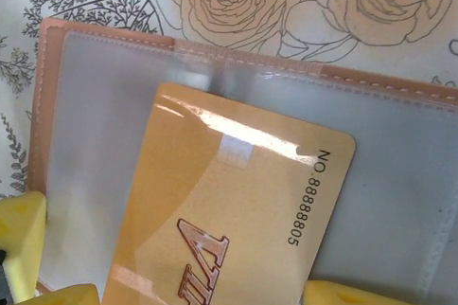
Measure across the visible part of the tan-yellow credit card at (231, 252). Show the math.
True size ≈ 5.7 cm
Edge pixels: (123, 221), (307, 275)
Apparent size = √((307 − 123)² + (275 − 221)²) = 192 px
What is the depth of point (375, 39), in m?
0.091
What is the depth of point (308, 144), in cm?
9.2
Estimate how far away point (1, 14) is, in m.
0.156
